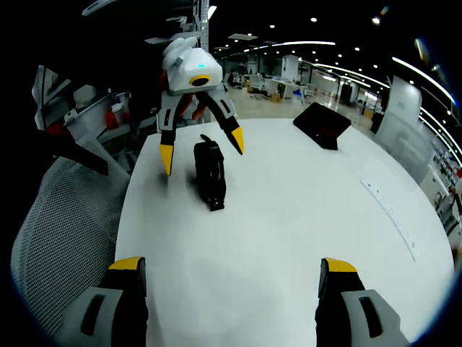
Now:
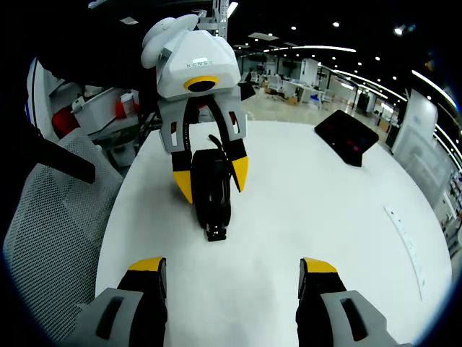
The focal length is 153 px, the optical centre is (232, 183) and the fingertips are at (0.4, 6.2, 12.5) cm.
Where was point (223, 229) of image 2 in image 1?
[221, 200]
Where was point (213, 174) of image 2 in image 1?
[212, 157]
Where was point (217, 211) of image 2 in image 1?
[216, 185]
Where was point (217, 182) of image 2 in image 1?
[215, 162]
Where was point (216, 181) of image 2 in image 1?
[214, 161]
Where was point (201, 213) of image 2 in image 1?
[202, 189]
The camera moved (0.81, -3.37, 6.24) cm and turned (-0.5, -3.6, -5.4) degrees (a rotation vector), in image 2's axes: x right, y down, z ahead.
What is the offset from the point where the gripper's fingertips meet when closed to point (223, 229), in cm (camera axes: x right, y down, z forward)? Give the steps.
Match in image 1: (221, 200)
Lens distortion: small
With the camera's turn undone = (221, 200) rotated by (0.5, 3.6, 5.4) degrees = (229, 198)
Parallax in y = 198 - 229 = -31 px
Pixels from centre = 198 - 183 = 15 px
Depth = (focal length · move down - pixels from centre · move ahead) / parallax = (153 · (-3.37) - 15 · 6.24) / (-31) = (-515.61 - 93.6) / (-31) = -609.21 / (-31) = 19.7 cm
Right of the camera ≈ -1.3 cm
Down from the camera ≈ 6.0 cm
From the fingertips = (right, down, depth) - fingertips = (-1.3, 6.0, 19.7) - (0.4, 6.2, 12.5) = (-1.7, -0.2, 7.2) cm
Is that point where the fingertips would close? no
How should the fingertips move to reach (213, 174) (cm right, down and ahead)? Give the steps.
Match in image 1: (212, 157)
Lens distortion: small
With the camera's turn undone = (212, 157) rotated by (0.5, 3.6, 5.4) degrees = (224, 154)
Parallax in y = 154 - 174 = -20 px
Pixels from centre = 154 - 183 = -29 px
Depth = (focal length · move down - pixels from centre · move ahead) / parallax = (153 · (-3.37) - (-29) · 6.24) / (-20) = (-515.61 - (-180.96)) / (-20) = -334.65 / (-20) = 16.7 cm
Right of the camera = (x - centre x) · depth / focal length = (213 - 232) · 16.7 / 153 = -2.1 cm
Down from the camera = (y - centre y) · depth / focal length = (174 - 183) · 16.7 / 153 = -1.0 cm
From the fingertips = (right, down, depth) - fingertips = (-2.1, -1.0, 16.7) - (0.4, 6.2, 12.5) = (-2.5, -7.2, 4.2) cm
Is that point where the fingertips would close? no
